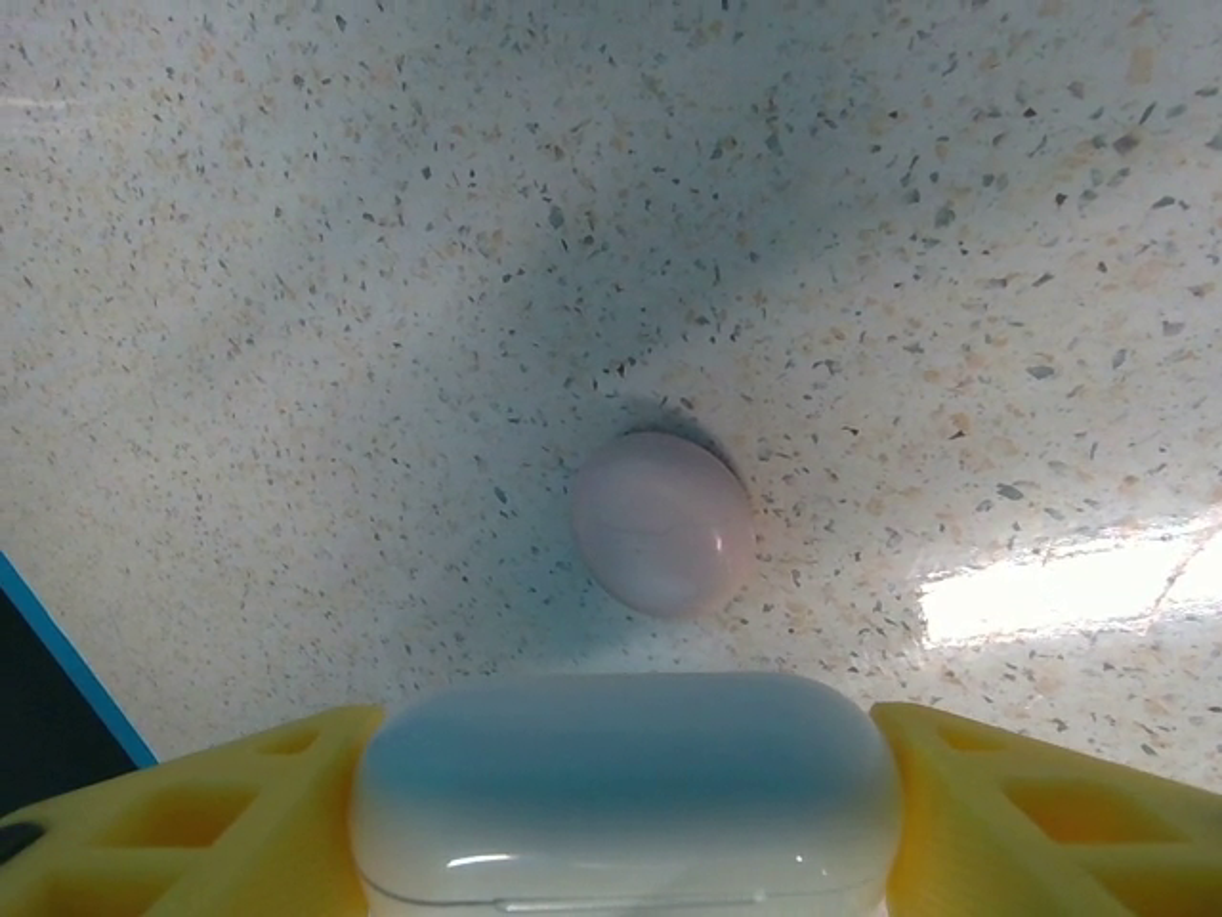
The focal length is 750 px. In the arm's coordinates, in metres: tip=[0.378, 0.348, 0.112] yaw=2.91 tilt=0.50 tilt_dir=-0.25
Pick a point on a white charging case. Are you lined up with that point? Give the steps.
White charging case: at (627, 786)
Spot straight below the gripper: (828, 450)
Gap right in the picture ≈ 0.009 m (as if seen from straight overhead; perspective puts the point's pixel left of the landing spot)
Gap up in the picture ≈ 0.013 m (as if seen from straight overhead; perspective puts the point's pixel below the landing spot)
Picture right, in the arm's axes = (cos(yaw), sin(yaw)) = (cos(2.91), sin(2.91)) = (-0.973, 0.230)
Picture up, in the arm's axes = (-sin(yaw), cos(yaw)) = (-0.230, -0.973)
Move = gap right × picture right + gap up × picture up = 0.009 × (-0.973, 0.230) + 0.013 × (-0.230, -0.973) = (-0.012, -0.011) m
New position = tip + move = (0.378, 0.348) + (-0.012, -0.011) = (0.366, 0.337) m
Distance to move = √((-0.012)² + (-0.011)²) = 0.016 m
Lined up (within 0.02 m)? 0.016 < 0.02, so yes
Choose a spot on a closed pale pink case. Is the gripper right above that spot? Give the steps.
Closed pale pink case: at (665, 522)
Spot straight below the gripper: (828, 450)
Gap right in the picture ≈ -0.031 m
Gap up in the picture ≈ -0.017 m
Picture right, in the arm's axes = (cos(yaw), sin(yaw)) = (cos(2.91), sin(2.91)) = (-0.973, 0.230)
Picture up, in the arm's axes = (-sin(yaw), cos(yaw)) = (-0.230, -0.973)
Move = gap right × picture right + gap up × picture up = -0.031 × (-0.973, 0.230) + (-0.017) × (-0.230, -0.973) = (0.034, 0.009) m
New position = tip + move = (0.378, 0.348) + (0.034, 0.009) = (0.412, 0.357) m
Distance to move = √(0.034² + 0.009²) = 0.035 m
Lined up (within 0.02 m)? 0.035 ≥ 0.02, so no
